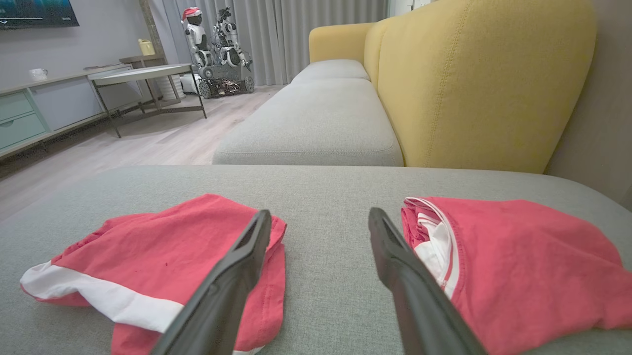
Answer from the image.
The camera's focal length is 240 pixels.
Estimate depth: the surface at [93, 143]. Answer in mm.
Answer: Approximately 1892 millimeters.
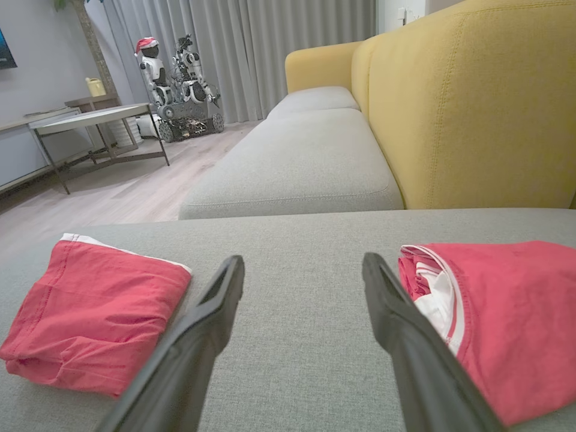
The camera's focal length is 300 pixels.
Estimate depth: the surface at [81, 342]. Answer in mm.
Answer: Approximately 246 millimeters.
